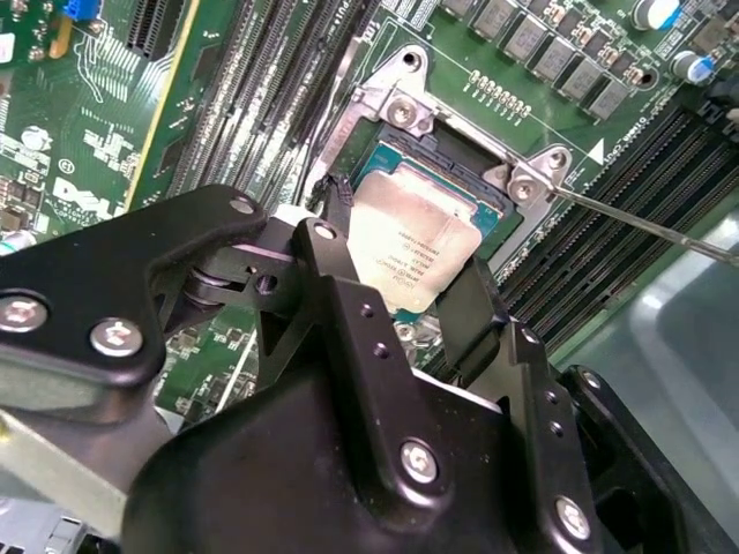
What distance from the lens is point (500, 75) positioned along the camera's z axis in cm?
13.5

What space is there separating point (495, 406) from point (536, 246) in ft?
0.27

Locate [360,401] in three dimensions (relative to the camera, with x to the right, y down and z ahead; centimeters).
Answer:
(-0.1, 1.9, 6.9)

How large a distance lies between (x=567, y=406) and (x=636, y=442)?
0.02 metres

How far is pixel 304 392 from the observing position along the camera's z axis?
0.240 ft

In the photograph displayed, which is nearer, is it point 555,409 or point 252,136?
point 555,409

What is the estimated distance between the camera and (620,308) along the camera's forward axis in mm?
178

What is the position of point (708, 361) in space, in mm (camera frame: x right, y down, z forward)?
(108, 28, 143)

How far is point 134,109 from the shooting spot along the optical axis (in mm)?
145

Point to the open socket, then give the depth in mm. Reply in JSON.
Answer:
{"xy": [456, 156], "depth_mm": 148}

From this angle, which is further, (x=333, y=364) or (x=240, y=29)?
(x=240, y=29)

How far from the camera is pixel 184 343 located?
19.8 cm

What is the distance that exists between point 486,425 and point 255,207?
72mm

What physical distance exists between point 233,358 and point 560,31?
17.2cm

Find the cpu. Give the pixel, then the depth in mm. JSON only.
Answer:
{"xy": [416, 238], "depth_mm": 151}

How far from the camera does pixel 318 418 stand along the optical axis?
7.0 cm

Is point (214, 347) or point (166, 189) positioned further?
point (214, 347)

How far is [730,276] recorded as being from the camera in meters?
0.15

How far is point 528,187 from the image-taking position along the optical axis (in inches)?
5.79
